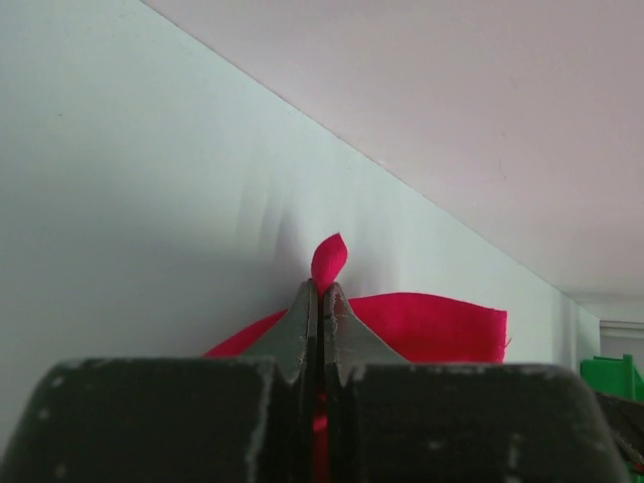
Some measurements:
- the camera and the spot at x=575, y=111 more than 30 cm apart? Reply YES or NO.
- NO
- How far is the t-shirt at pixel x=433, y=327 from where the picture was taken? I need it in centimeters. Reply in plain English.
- 14 cm or so.
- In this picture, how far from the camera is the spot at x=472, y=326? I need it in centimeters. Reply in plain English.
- 14 cm, roughly.
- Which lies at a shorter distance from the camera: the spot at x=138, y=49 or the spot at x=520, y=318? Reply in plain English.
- The spot at x=138, y=49 sits closer.
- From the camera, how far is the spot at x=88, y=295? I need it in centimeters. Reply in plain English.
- About 9 cm from the camera.
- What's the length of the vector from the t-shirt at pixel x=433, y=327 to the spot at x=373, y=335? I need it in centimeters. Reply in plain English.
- Roughly 6 cm in a straight line.
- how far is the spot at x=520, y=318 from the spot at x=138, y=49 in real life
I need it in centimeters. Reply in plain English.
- It's about 35 cm.
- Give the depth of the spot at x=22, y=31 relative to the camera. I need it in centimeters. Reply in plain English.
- Somewhere near 9 cm.
